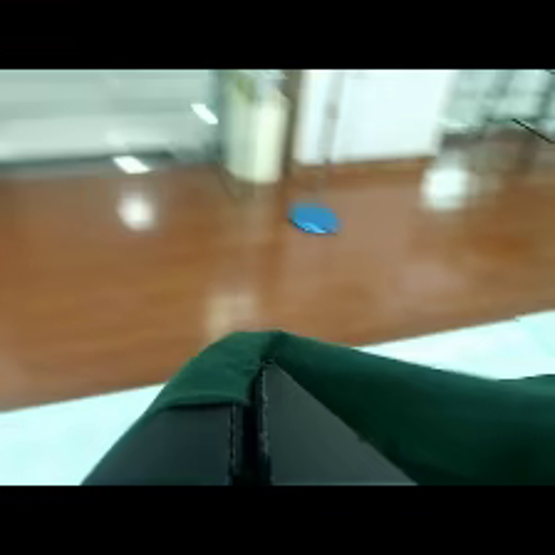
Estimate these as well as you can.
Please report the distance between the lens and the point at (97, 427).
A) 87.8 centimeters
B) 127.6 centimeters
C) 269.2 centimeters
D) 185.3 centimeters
A
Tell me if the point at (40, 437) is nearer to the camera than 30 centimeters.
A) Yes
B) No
B
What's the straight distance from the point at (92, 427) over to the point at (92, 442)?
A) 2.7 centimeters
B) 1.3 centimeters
A
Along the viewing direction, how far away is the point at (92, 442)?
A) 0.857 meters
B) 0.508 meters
A
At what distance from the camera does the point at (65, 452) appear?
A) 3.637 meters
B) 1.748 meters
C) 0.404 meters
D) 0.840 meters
D
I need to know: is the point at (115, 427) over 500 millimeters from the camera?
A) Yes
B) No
A
